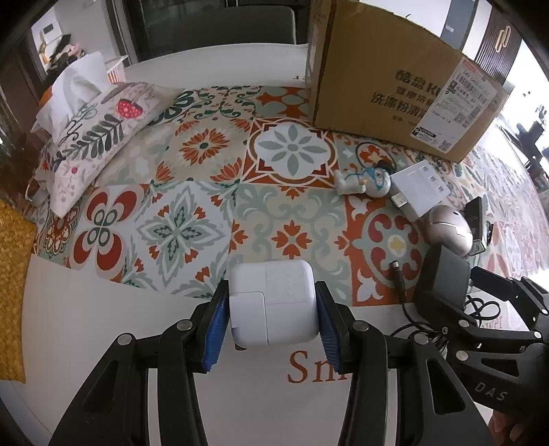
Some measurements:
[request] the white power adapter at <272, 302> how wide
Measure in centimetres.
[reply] ~4.2 cm.
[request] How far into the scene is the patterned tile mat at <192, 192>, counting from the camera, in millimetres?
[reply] ~177 mm.
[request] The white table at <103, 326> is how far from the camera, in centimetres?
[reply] ~12.5 cm.
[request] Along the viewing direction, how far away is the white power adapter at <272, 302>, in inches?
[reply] ~3.8 in.
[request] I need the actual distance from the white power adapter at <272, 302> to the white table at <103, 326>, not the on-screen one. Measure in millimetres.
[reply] ~156 mm.
